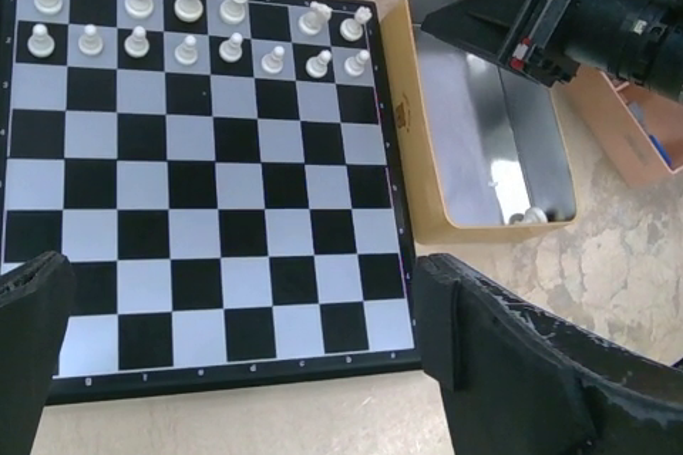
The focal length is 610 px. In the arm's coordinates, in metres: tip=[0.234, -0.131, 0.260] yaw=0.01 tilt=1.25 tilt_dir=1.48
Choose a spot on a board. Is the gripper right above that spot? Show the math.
Board: at (197, 172)
Spot straight below the gripper: (147, 357)
Error right in the picture ≈ 0.021 m
Error up in the picture ≈ 0.116 m
Picture right, in the arm's axes = (cos(yaw), sin(yaw)) = (cos(0.01), sin(0.01)) = (1.000, 0.010)
Picture up, in the arm's axes = (-sin(yaw), cos(yaw)) = (-0.010, 1.000)
Move = error right * picture right + error up * picture up = 0.021 * (1.000, 0.010) + 0.116 * (-0.010, 1.000) = (0.020, 0.116) m
Goal = tip + move = (0.234, -0.131) + (0.020, 0.116) = (0.254, -0.015) m
Distance to move = sqrt(0.020^2 + 0.116^2) = 0.118 m
Lined up (within 0.02 m)? 0.118 >= 0.02, so no
